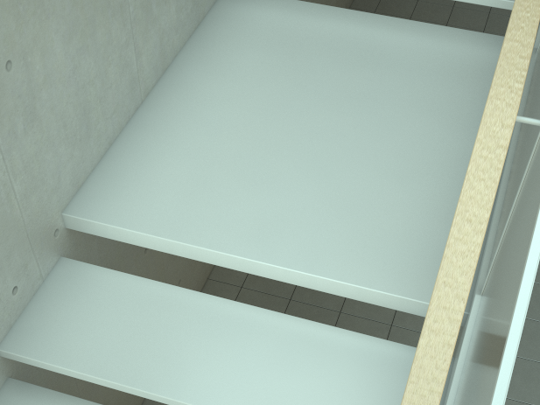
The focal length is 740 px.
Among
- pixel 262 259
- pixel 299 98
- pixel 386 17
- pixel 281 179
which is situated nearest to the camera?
pixel 262 259

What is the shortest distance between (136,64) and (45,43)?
27.8 inches

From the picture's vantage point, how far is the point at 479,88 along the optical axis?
349cm

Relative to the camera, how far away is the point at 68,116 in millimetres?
2786

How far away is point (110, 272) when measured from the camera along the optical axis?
111 inches

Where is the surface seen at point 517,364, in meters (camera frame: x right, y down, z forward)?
(1.45, 0.93, 4.30)

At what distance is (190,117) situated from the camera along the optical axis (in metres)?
3.30

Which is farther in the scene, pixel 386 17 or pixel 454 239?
pixel 386 17

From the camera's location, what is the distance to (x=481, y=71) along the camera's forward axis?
11.8 feet

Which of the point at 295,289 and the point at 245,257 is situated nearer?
the point at 245,257

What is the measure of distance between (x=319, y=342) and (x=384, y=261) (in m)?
0.37

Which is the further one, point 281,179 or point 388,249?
point 281,179

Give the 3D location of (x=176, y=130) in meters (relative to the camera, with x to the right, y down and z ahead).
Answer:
(-0.38, -0.28, 3.23)

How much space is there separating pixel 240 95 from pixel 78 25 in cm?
85

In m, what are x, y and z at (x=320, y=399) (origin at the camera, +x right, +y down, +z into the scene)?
(0.17, 0.63, 2.38)

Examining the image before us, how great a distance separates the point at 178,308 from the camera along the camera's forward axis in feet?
8.80

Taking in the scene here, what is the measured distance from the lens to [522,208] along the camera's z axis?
193 centimetres

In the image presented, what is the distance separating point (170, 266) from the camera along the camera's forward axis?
4.08 metres

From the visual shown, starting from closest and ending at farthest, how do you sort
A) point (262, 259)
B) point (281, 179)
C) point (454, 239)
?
point (454, 239) < point (262, 259) < point (281, 179)

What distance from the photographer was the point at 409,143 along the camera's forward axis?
125 inches

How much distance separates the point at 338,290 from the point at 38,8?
4.25ft

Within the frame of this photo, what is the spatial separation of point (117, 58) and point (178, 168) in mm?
464

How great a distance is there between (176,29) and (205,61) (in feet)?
0.59
